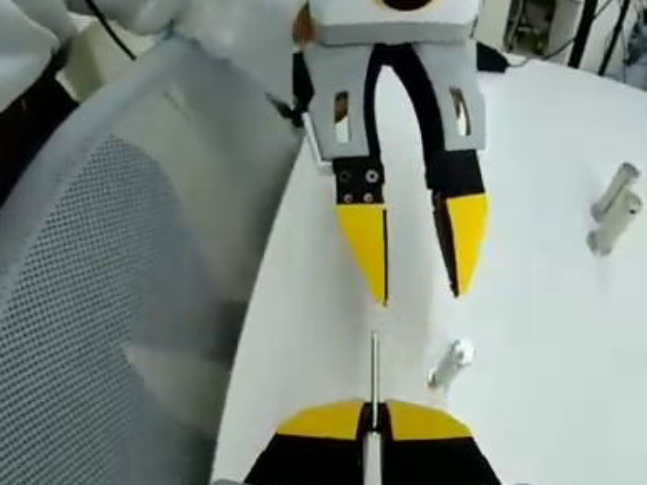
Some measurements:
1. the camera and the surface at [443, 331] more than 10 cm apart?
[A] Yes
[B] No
A
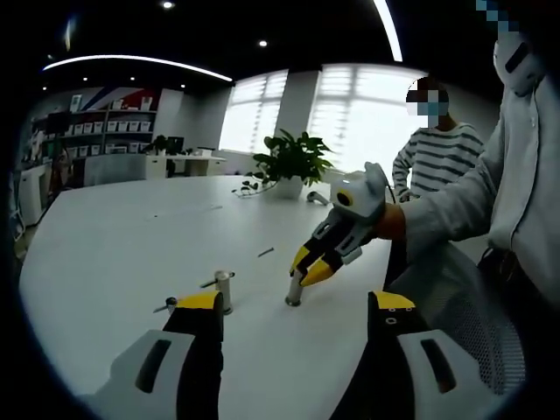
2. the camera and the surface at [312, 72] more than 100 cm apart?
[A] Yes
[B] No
A
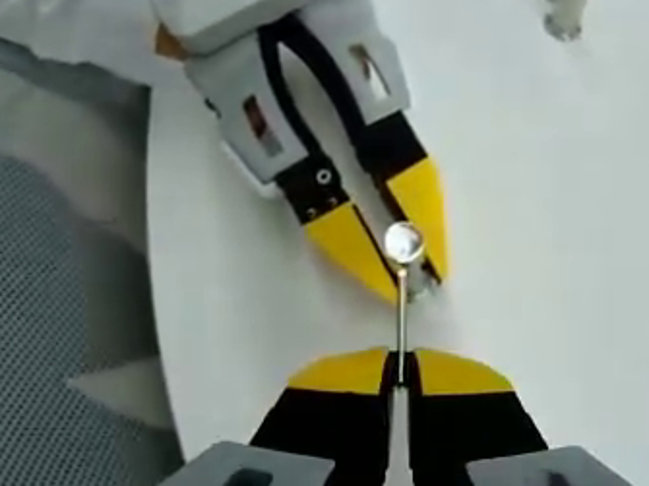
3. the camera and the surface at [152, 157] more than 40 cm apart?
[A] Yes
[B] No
B
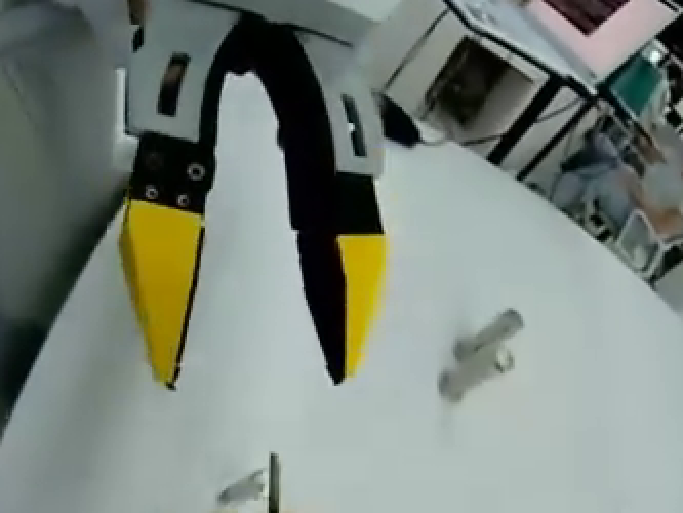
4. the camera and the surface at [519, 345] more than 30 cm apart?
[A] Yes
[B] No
A
